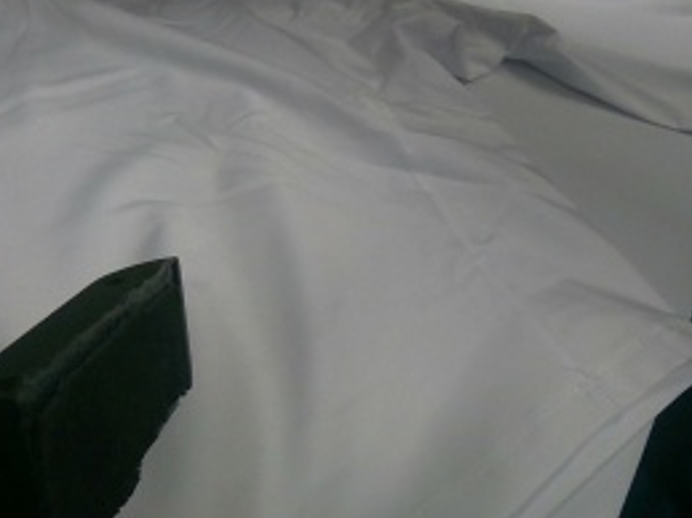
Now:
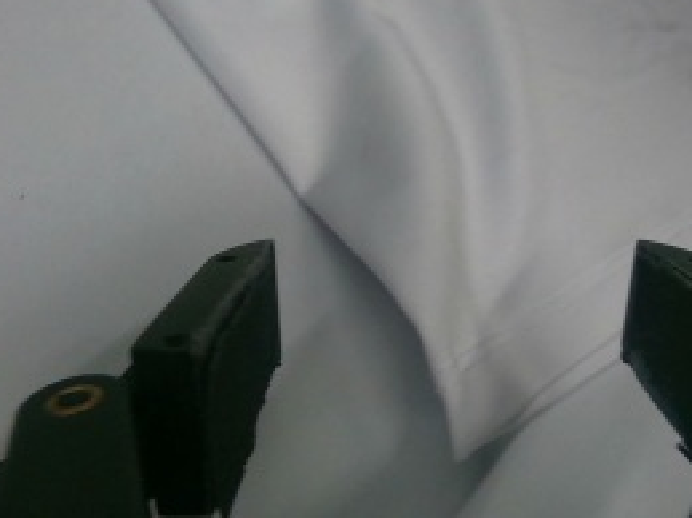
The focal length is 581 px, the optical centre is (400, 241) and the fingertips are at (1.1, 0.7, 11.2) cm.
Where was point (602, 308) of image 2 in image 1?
out of view
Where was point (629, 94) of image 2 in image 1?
[444, 318]
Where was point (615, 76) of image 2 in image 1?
[429, 297]
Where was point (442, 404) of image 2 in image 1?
out of view
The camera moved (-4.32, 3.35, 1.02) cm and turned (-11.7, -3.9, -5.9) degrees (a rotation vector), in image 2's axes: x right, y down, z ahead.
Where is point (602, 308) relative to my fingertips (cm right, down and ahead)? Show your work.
Same point in image 1: out of view, so can't triangulate
Estimated depth ≈ 13.7 cm
Right of the camera = (x − centre x) × depth / focal length = (602 − 400) × 13.7 / 581 = 4.8 cm
Down from the camera = (y − centre y) × depth / focal length = (308 − 241) × 13.7 / 581 = 1.6 cm
From the fingertips = (right, down, depth) − fingertips = (4.8, 1.6, 13.7) − (1.1, 0.7, 11.2) = (3.7, 0.9, 2.5) cm
If I closed now, would that point be between the fingertips? no
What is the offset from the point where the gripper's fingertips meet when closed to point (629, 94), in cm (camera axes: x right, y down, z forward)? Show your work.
Same point in image 1: (444, 318)
Lens distortion: small
Corrected for the turn = (444, 318) rotated by (11.7, 3.9, 5.9) degrees = (482, 205)
Disparity in x = 482 − 629 = -147 px
Pixels from centre = 482 − 400 = 82 px
Depth = (focal length × move right − pixels from centre × move ahead) / disparity = (581 × (-4.32) − 82 × 1.02) / (-147) = (-2509.92 − 83.64) / (-147) = -2593.56 / (-147) = 17.6 cm
Right of the camera = (x − centre x) × depth / focal length = (629 − 400) × 17.6 / 581 = 6.9 cm
Down from the camera = (y − centre y) × depth / focal length = (94 − 241) × 17.6 / 581 = -4.5 cm
From the fingertips = (right, down, depth) − fingertips = (6.9, -4.5, 17.6) − (1.1, 0.7, 11.2) = (5.8, -5.2, 6.4) cm
If I closed now, would that point be between the fingertips? no
